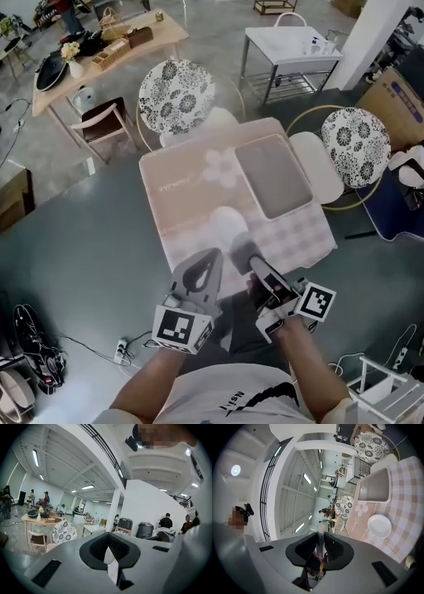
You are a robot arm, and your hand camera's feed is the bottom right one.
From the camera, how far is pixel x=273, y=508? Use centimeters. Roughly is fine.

That's 110 centimeters.

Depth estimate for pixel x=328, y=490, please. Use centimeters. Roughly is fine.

It's about 476 centimeters away.

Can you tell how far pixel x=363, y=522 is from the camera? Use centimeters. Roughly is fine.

About 30 centimeters.

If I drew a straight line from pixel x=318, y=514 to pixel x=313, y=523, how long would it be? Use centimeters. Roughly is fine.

About 106 centimeters.

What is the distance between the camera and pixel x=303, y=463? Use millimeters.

The depth is 2059 millimeters.

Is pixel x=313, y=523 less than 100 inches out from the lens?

No

